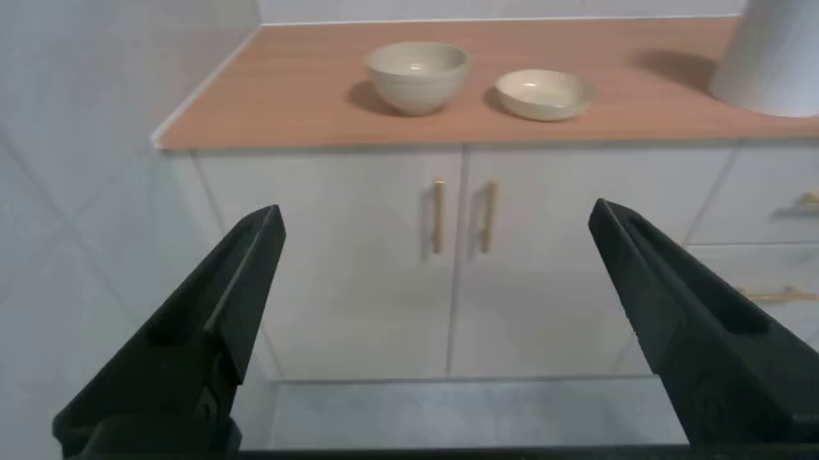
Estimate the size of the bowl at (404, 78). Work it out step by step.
Actual span: about 12.4 cm
Edge pixels: (369, 78), (463, 78)
Apparent span = 463 - 369 = 94 px
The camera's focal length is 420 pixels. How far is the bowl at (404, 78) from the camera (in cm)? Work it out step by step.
Distance from the camera = focal length * actual span / apparent span = 420 * 12.4 / 94 = 55.4 cm
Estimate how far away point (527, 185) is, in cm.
62.2
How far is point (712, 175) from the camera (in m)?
0.619
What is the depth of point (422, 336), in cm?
87.2
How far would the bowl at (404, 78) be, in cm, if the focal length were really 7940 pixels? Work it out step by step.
Distance from the camera = focal length * actual span / apparent span = 7940 * 12.4 / 94 = 1047.4 cm
